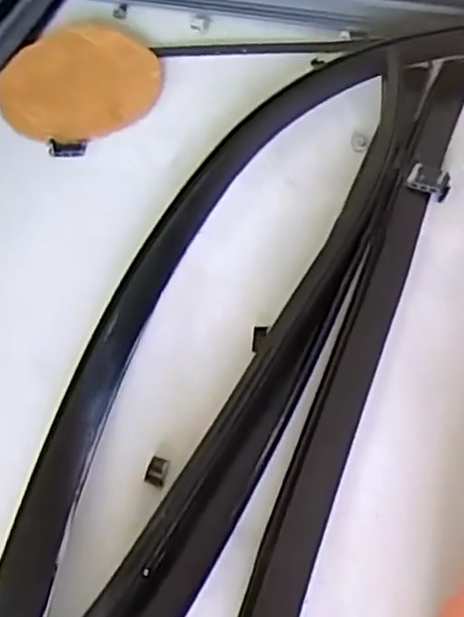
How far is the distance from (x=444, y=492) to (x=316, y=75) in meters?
0.35

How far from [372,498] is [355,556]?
3.5 centimetres

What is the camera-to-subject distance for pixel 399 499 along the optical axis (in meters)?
0.41

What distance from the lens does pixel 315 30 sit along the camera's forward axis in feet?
2.14

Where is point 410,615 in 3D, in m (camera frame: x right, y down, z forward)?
(0.095, 0.163, 0.371)

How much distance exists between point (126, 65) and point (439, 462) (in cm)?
45.7

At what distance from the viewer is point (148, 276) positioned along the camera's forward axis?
47.8 centimetres

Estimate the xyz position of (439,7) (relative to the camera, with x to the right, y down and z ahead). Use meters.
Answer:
(0.194, -0.281, 0.618)

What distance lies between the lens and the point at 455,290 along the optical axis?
47.7 centimetres

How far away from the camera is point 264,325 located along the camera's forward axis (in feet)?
1.53

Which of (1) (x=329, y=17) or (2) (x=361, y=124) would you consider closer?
(2) (x=361, y=124)

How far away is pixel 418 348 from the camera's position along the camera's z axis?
0.46 m

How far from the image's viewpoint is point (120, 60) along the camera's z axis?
2.113 feet

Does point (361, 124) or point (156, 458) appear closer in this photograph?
point (156, 458)

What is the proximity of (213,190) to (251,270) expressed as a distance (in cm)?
6.8

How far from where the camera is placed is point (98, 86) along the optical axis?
62.9 cm

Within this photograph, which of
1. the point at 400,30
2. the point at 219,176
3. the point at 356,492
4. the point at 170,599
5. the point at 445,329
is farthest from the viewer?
the point at 400,30

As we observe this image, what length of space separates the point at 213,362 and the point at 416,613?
0.19 metres

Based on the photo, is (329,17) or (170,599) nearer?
(170,599)

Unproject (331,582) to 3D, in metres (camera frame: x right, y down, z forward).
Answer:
(0.054, 0.148, 0.378)

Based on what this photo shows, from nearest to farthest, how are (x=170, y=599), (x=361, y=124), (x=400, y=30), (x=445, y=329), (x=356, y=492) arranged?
(x=170, y=599) < (x=356, y=492) < (x=445, y=329) < (x=361, y=124) < (x=400, y=30)

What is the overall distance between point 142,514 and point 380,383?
0.565ft

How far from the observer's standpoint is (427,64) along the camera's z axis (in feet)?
1.96
